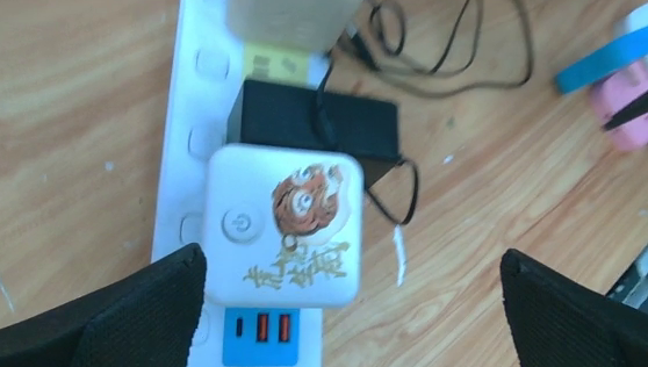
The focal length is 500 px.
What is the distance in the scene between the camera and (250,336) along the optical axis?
223 mm

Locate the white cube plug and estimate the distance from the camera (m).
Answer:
(283,227), 0.176 m

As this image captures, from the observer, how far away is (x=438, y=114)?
0.322 m

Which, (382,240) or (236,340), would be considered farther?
(382,240)

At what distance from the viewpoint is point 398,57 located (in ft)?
1.061

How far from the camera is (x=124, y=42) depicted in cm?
27.3

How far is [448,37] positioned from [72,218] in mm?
255

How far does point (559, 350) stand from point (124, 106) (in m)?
0.234

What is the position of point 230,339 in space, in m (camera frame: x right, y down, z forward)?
(-0.040, 0.068, 0.220)

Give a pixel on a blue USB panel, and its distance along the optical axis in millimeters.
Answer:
(260, 337), 224 millimeters

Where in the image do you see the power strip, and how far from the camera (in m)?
(186, 85), 0.246 m

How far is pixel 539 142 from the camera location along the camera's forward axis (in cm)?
34.1

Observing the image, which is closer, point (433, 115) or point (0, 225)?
point (0, 225)

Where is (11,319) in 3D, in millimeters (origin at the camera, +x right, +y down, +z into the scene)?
(-137, 60, 225)

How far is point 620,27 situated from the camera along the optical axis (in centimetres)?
38.9

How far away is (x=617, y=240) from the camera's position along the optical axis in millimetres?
341

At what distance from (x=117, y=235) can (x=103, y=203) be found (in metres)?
0.017

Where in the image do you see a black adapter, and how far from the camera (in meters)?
[309, 126], 0.210 meters

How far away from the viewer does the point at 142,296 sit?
0.108 metres

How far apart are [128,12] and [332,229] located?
18.2 centimetres

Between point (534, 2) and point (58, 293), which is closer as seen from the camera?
point (58, 293)
